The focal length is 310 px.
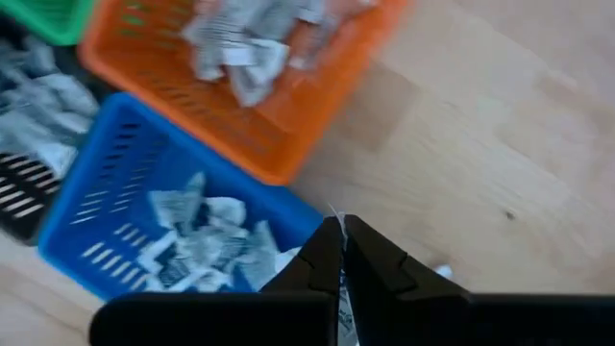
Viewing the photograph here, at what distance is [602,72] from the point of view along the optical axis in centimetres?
16.8

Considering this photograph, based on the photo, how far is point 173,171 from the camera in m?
0.211

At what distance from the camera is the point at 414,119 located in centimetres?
18.5

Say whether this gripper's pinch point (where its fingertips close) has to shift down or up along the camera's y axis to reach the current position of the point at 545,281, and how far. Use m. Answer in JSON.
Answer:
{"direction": "down", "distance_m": 0.052}

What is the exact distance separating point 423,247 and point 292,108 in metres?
0.124

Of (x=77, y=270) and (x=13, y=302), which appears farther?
(x=13, y=302)

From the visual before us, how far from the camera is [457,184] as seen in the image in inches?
7.55

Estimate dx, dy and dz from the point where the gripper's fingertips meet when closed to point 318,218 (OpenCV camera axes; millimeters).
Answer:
(-5, 9, 85)

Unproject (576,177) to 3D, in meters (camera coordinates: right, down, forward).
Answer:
(0.160, 0.002, 0.184)

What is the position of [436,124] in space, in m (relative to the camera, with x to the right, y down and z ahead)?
(0.076, -0.030, 0.185)

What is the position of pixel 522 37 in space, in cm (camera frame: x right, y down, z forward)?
(11.6, -7.5, 16.8)

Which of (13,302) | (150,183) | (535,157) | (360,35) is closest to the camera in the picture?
(360,35)

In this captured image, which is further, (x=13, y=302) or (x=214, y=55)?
(x=13, y=302)

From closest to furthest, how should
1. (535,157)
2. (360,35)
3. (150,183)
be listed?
(360,35), (535,157), (150,183)

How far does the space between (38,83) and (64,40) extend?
63mm

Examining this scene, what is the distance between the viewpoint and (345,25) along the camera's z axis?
17.4 cm

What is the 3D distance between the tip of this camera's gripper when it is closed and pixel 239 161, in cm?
6.2

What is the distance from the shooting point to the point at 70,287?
0.820 ft

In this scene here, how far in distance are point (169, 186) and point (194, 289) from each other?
0.234 feet

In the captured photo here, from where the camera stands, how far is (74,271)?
176mm

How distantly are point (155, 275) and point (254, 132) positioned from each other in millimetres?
114

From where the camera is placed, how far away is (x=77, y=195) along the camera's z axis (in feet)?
0.548

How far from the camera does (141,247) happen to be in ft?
0.694

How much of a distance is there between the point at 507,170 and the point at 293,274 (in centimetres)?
17.5

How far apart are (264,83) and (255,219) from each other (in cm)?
9.0

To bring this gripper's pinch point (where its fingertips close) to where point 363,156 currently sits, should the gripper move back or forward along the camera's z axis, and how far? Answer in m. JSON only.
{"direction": "forward", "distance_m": 0.085}

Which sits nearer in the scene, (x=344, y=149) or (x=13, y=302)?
(x=344, y=149)
